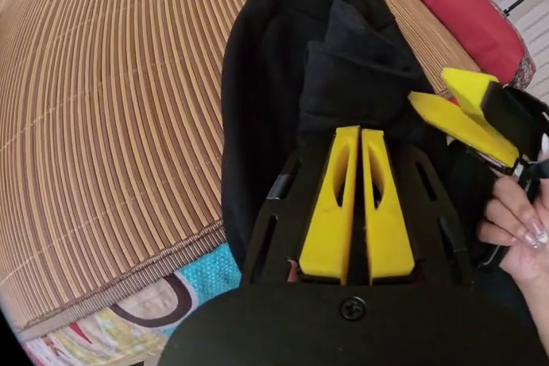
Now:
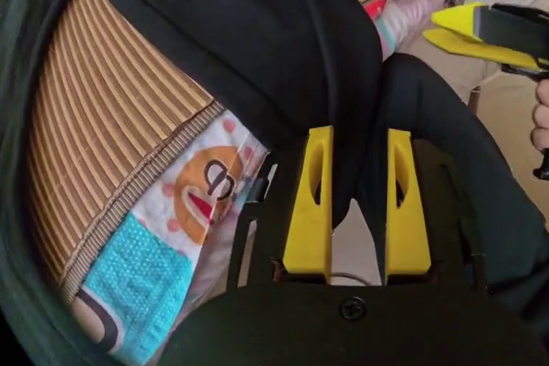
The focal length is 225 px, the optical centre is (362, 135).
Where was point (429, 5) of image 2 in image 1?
hidden
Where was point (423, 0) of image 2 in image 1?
hidden
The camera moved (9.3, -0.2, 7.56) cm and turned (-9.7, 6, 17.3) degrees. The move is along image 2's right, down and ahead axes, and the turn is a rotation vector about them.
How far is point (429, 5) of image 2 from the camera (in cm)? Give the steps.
Match in image 1: hidden, so can't triangulate
Estimated depth ≈ 47.7 cm
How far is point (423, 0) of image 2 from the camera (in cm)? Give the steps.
Match in image 1: hidden, so can't triangulate
Estimated depth ≈ 45.1 cm
